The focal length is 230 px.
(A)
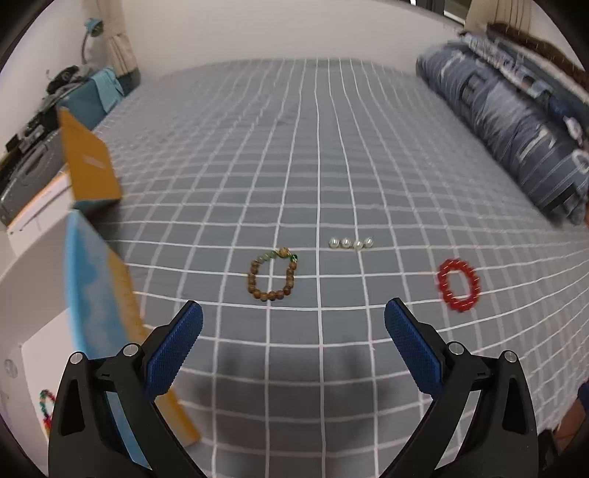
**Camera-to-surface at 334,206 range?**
The depth is 31.1 centimeters.

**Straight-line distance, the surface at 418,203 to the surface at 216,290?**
I'd say 31.7 centimeters.

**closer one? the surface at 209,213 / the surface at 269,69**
The surface at 209,213, it seems.

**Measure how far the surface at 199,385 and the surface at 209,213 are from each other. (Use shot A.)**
I'd say 22.0 centimeters.

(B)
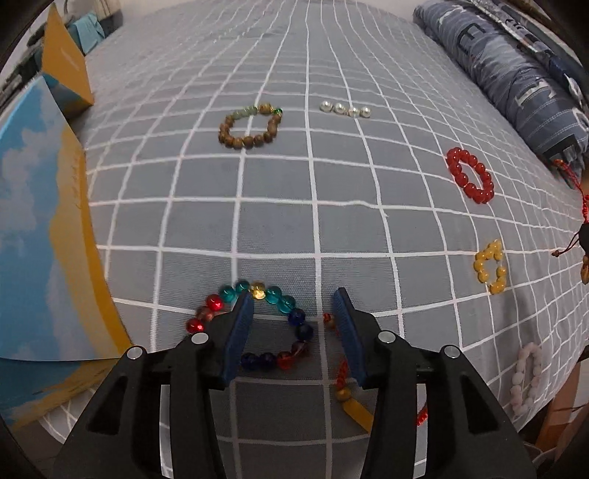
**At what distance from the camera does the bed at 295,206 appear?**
Around 14.5 centimeters.

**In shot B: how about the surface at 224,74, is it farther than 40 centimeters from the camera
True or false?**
false

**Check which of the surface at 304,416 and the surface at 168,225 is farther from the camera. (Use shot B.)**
It would be the surface at 168,225.

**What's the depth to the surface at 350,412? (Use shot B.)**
Somewhere near 9.1 centimeters.

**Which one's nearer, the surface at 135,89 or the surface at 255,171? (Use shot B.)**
Looks like the surface at 255,171.

